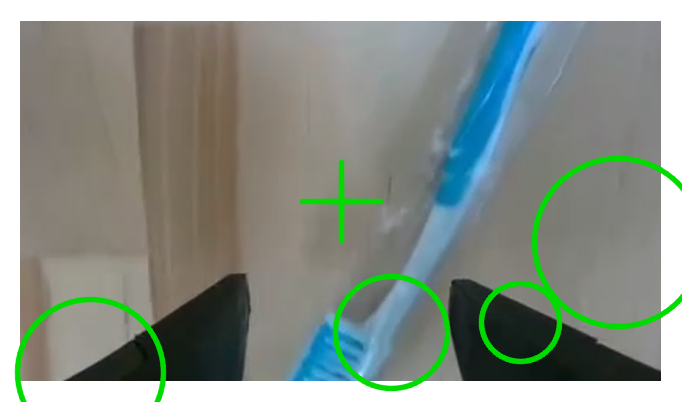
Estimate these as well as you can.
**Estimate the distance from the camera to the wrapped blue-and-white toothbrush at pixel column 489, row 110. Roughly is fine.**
Roughly 11 cm from the viewpoint.

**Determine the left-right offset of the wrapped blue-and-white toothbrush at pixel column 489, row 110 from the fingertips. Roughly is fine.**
About 3 cm to the right, I think.

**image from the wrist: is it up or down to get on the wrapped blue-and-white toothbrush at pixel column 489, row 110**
Shift up, then it points at the wrapped blue-and-white toothbrush at pixel column 489, row 110.

